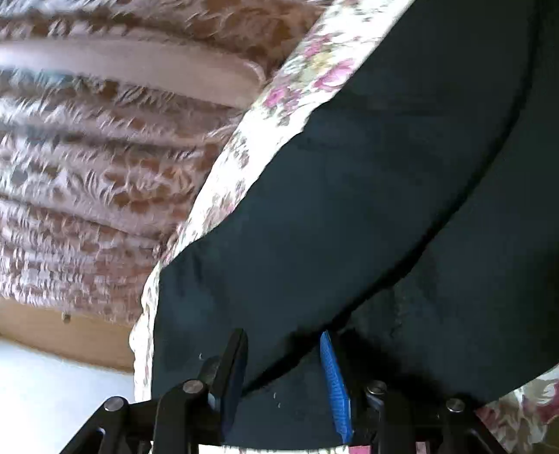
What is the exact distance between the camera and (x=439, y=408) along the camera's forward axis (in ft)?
0.187

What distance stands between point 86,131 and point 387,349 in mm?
640

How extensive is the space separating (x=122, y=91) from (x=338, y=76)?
1.536ft

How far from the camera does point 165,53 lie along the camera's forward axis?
1.199ft

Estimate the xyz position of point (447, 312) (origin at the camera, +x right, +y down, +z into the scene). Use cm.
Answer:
(7.1, 3.3, 9.1)

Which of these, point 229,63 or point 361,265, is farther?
point 229,63

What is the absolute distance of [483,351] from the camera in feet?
0.230

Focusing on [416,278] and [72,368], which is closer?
[416,278]

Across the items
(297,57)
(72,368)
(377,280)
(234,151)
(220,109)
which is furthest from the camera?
(72,368)

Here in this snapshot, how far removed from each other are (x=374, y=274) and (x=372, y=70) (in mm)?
171

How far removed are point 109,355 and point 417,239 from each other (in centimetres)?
208.7

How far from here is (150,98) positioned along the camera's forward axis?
19.46 inches

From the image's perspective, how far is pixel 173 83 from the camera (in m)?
0.424

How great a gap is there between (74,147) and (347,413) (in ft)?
2.164

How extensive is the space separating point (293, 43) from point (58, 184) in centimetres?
62.3

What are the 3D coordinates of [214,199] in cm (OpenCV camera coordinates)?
(-11.7, -5.2, 47.4)

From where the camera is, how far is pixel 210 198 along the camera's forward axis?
50.1 centimetres

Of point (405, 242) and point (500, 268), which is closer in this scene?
point (500, 268)

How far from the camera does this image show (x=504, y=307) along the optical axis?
7.0 cm

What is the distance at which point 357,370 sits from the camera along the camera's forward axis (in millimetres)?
81

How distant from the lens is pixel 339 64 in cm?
27.0

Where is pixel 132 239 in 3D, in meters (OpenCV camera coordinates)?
(-0.435, 0.025, 0.707)

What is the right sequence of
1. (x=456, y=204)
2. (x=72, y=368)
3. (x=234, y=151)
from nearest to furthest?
(x=456, y=204) < (x=234, y=151) < (x=72, y=368)
